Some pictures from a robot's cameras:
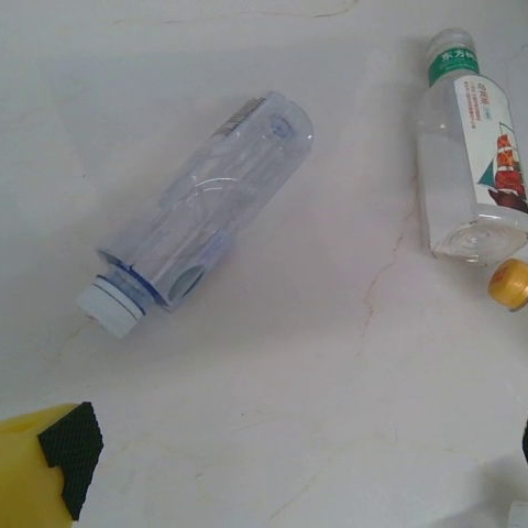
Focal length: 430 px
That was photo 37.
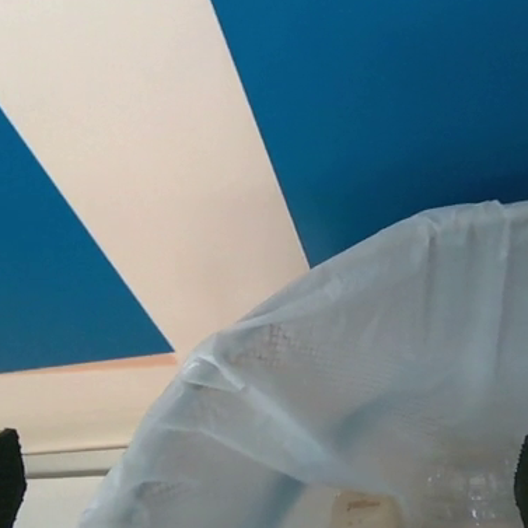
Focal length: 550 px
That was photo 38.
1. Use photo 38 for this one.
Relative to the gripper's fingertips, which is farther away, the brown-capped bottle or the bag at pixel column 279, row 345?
The brown-capped bottle.
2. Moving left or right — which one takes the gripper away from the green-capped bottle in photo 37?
Left.
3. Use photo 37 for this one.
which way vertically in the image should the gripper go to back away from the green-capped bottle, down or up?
Down.
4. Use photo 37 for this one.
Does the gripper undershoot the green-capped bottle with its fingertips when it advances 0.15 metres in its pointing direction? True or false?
True.
